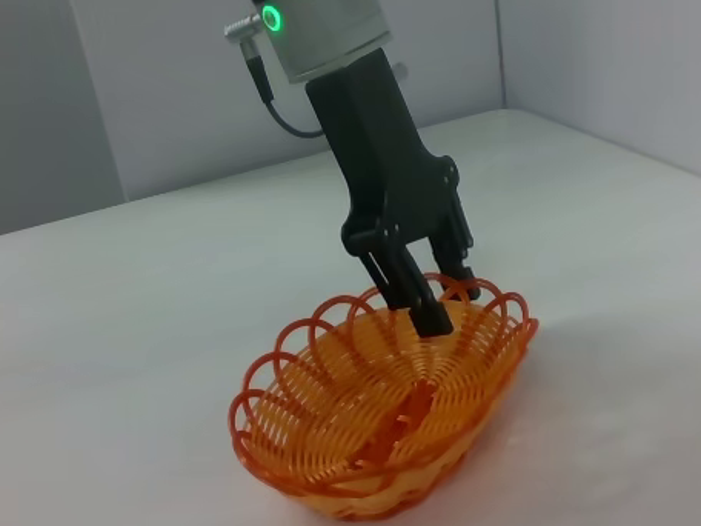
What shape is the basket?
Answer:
Oval, with a looped rim
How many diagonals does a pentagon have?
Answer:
A pentagon has five diagonals.
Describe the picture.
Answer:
A robot arm with a black gripper holds the rim of an orange woven basket on a white surface.
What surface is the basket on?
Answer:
A plain white surface
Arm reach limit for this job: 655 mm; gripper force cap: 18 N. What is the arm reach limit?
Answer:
655 mm
the depth at pixel (441, 342)? Roughly is fine. Tell me briefly.
Answer:
Pixel (441, 342) appears at a camera distance of 48 cm.
Looking at this photo, would you say pixel (334, 423) is nearer to the camera than pixel (640, 31)? Reply YES or NO.
Answer:
YES.
which is deeper pixel (692, 223) or pixel (279, 356)
Use a full sentence.
Answer:
As for pixel (692, 223) and pixel (279, 356), the farther away is pixel (692, 223).
Compared with pixel (59, 33), is the basket located at (383, 414) farther from the camera? Reply YES or NO.
Answer:
NO.
